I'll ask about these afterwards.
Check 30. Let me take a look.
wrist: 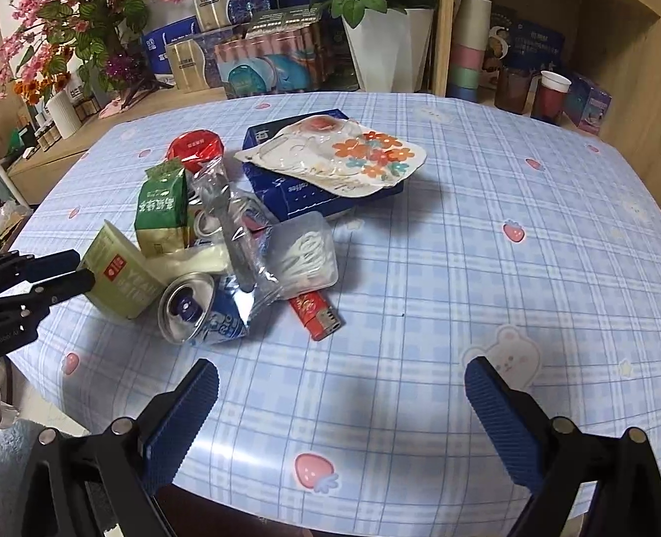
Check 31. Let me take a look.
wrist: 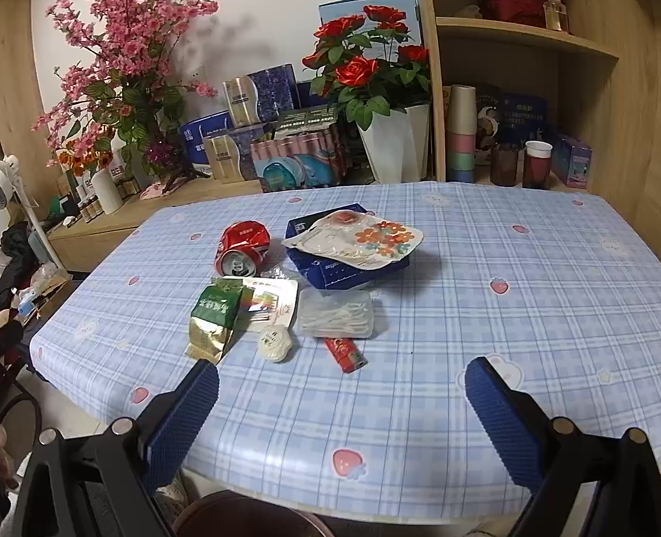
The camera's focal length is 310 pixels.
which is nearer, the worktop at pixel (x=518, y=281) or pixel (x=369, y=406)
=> It looks like pixel (x=369, y=406) is nearer.
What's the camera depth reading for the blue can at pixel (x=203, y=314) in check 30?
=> 191 millimeters, roughly.
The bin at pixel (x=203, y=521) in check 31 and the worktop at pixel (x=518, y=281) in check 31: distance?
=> Best guess: 562 millimeters.
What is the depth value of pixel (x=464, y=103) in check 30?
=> Maybe 448 millimeters.
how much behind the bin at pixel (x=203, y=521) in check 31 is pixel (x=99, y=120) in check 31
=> Roughly 362 millimeters farther from the camera.
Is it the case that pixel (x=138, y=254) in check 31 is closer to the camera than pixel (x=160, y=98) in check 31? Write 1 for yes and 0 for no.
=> 1
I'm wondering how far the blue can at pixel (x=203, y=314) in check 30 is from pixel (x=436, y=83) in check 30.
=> Roughly 517 millimeters in a straight line.
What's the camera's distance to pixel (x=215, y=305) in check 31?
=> It's 346 millimeters away.
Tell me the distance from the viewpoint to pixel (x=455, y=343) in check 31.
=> 293 millimeters from the camera.
